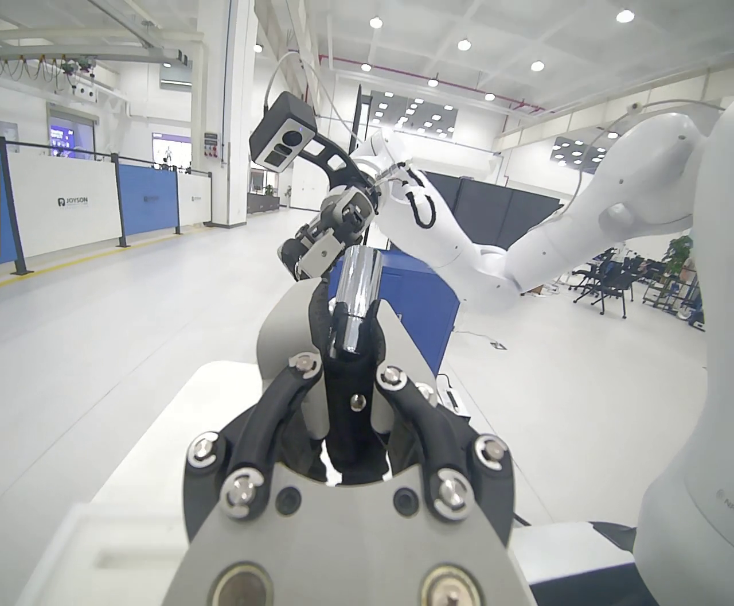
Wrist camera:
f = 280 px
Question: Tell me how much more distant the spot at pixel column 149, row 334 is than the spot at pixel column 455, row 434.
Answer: 1.75 metres

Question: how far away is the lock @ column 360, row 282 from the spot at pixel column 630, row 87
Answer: 7.37 metres

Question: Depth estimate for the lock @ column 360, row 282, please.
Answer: 0.12 metres

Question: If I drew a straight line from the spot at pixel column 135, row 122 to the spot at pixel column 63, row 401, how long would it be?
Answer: 6.47 metres

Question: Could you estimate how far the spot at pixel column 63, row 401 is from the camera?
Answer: 1.18 metres

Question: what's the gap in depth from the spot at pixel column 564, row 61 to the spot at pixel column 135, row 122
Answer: 0.87 metres

